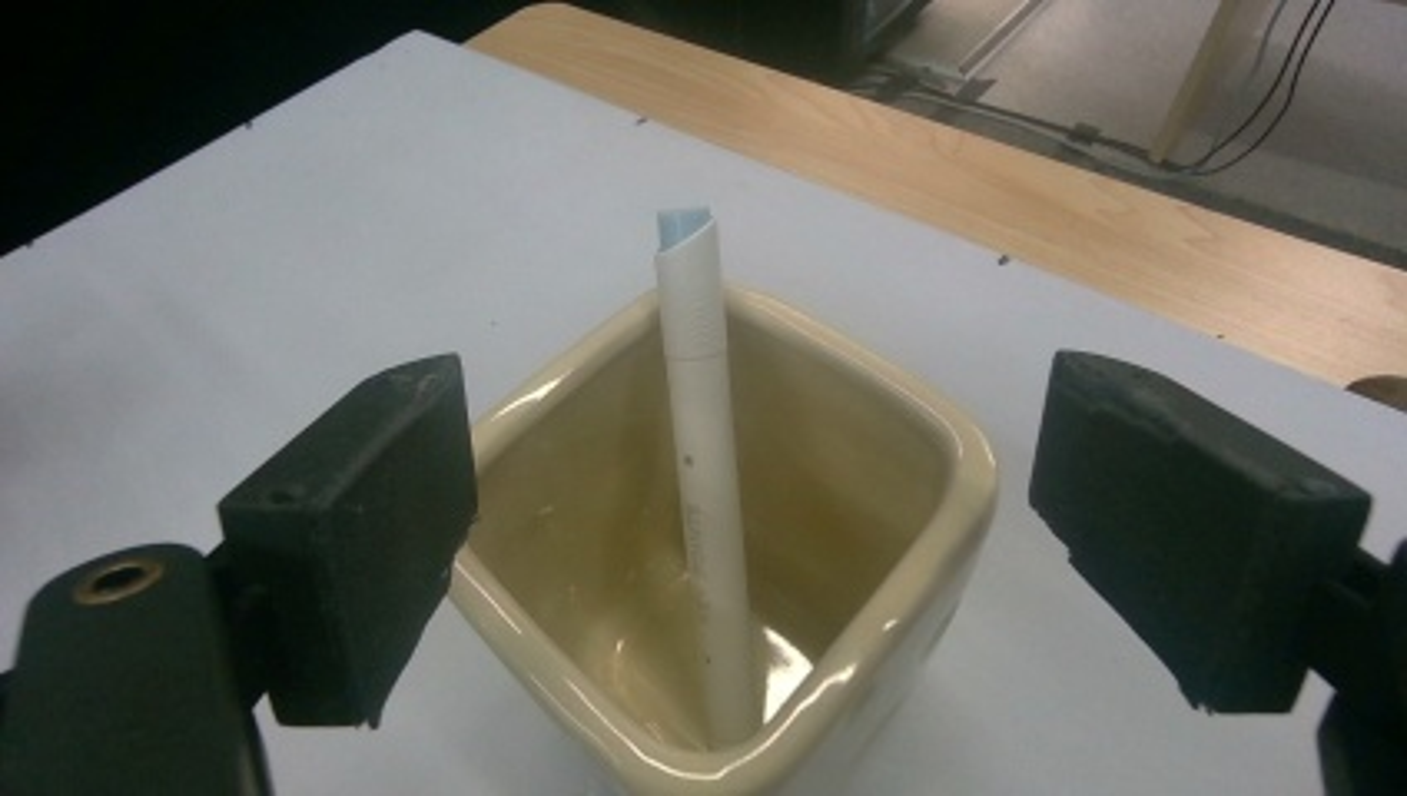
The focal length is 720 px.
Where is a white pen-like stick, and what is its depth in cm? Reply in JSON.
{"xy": [685, 260], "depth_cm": 13.3}
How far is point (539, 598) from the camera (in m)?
0.172
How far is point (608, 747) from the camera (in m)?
0.098
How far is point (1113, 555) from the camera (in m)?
0.086
